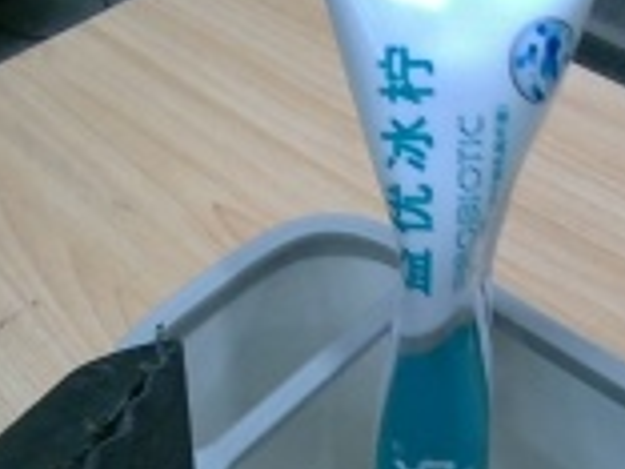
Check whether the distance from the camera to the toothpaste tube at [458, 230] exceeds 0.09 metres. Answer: yep
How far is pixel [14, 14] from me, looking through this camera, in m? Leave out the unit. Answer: 1.690
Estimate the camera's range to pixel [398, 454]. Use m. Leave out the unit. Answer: 0.162
